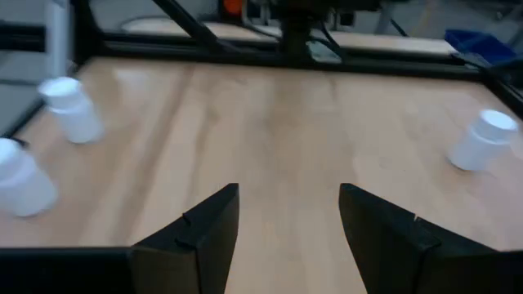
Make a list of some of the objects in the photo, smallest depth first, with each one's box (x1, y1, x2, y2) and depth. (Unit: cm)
- white plastic bottle: [0, 138, 57, 216]; 23.3 cm
- white plastic bottle: [38, 77, 104, 144]; 28.0 cm
- white plastic bottle: [449, 109, 518, 171]; 29.9 cm

